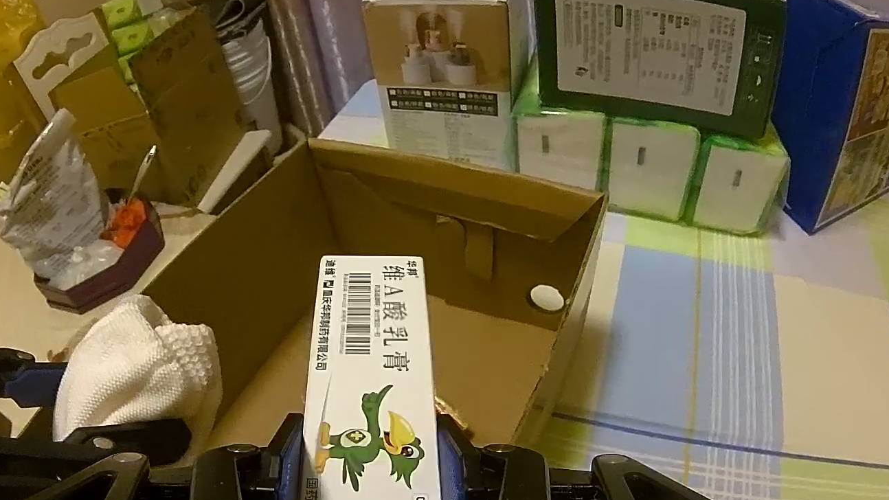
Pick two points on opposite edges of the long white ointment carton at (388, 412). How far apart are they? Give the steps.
Physical size ≈ 3.5 cm
Edge pixels: (304, 412), (436, 412)
Apparent size = 436 − 304 = 132 px
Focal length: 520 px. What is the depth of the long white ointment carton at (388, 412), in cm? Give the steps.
Distance from the camera = focal length × physical size / apparent size = 520 × 3.5 / 132 = 13.8 cm
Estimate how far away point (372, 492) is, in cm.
11.8
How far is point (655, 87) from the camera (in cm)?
33.7
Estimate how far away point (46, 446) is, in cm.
12.7
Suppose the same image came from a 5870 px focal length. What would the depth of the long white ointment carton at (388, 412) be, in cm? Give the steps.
Distance from the camera = focal length × physical size / apparent size = 5870 × 3.5 / 132 = 155.6 cm
